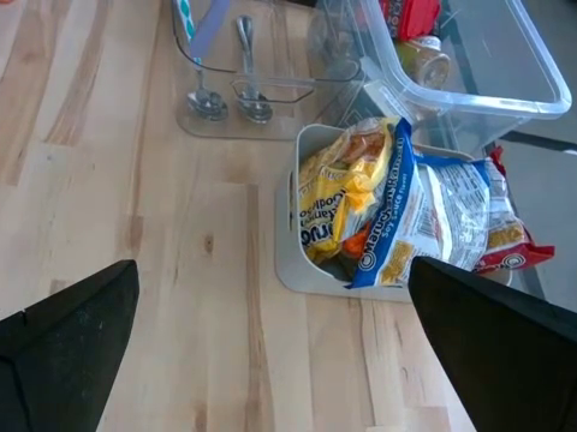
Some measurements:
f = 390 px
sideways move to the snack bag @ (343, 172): right: 65 mm
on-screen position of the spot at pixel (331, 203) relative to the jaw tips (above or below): above
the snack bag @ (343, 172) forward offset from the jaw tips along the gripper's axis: 206 mm
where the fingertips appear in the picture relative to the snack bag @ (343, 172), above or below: below
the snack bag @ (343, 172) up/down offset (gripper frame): down: 22 mm
